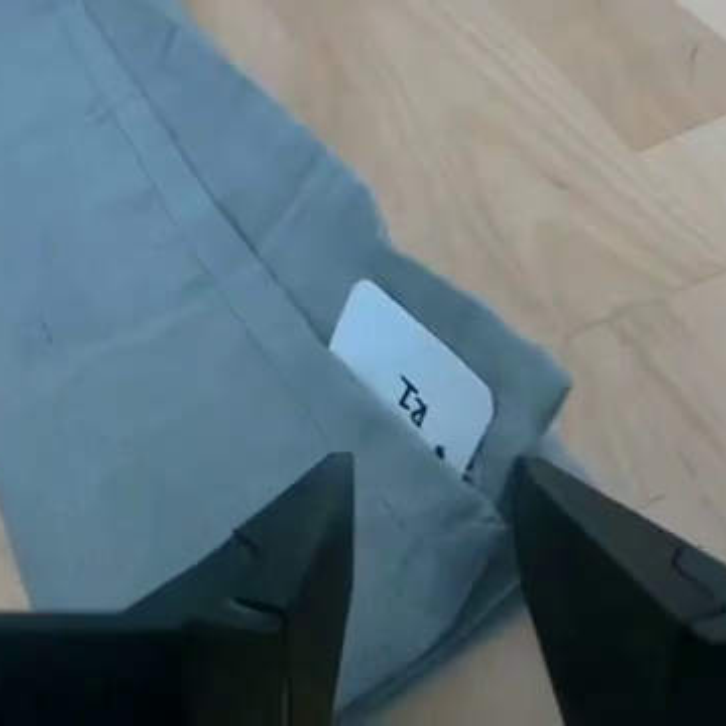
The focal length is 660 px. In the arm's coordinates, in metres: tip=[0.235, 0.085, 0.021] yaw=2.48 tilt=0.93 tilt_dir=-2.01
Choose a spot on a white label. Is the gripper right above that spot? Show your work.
White label: at (416, 404)
Going straight down, the gripper lands at: (472, 531)
Gap right in the image ≈ -0.012 m
Gap up in the image ≈ 0.032 m
Image right, in the arm's axes = (cos(yaw), sin(yaw)) = (cos(2.48), sin(2.48)) = (-0.789, 0.614)
Image up, in the arm's axes = (-sin(yaw), cos(yaw)) = (-0.614, -0.789)
Move = gap right · image right + gap up · image up = -0.012 · (-0.789, 0.614) + 0.032 · (-0.614, -0.789) = (-0.010, -0.033) m
Target = tip + move = (0.235, 0.085) + (-0.010, -0.033) = (0.225, 0.052) m
Length of the move = √((-0.010)² + (-0.033)²) = 0.034 m
Lined up (within 0.02 m)? 0.034 ≥ 0.02, so no
